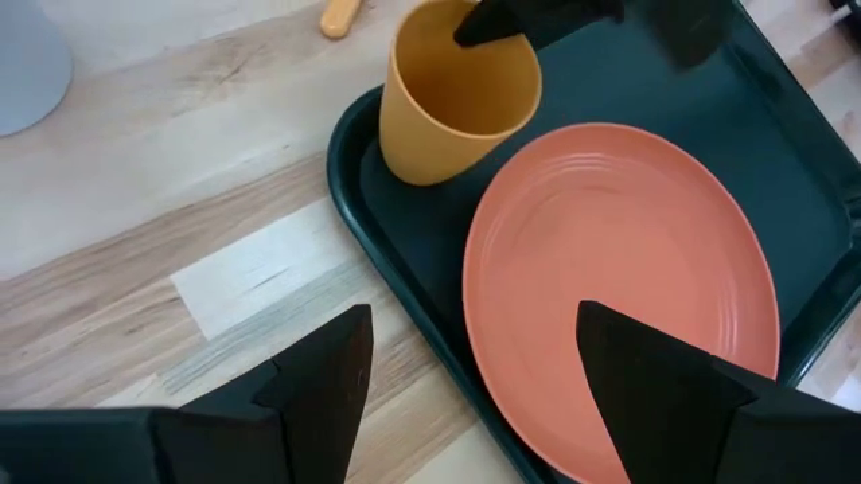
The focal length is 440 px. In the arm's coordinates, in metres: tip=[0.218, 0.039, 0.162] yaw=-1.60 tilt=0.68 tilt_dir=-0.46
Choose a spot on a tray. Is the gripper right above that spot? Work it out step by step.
Tray: at (470, 390)
Where the gripper would land: (361, 348)
Offset right in the picture ≈ 0.064 m
Offset up in the picture ≈ -0.025 m
Picture right, in the arm's axes = (cos(yaw), sin(yaw)) = (cos(-1.60), sin(-1.60)) = (-0.029, -1.000)
Picture up, in the arm's axes = (-sin(yaw), cos(yaw)) = (1.000, -0.029)
Move = offset right · picture right + offset up · picture up = 0.064 · (-0.029, -1.000) + (-0.025) · (1.000, -0.029) = (-0.027, -0.063) m
New position = tip + move = (0.218, 0.039) + (-0.027, -0.063) = (0.191, -0.024) m
Distance to move = √((-0.027)² + (-0.063)²) = 0.069 m
Lined up (within 0.02 m)? 0.069 ≥ 0.02, so no
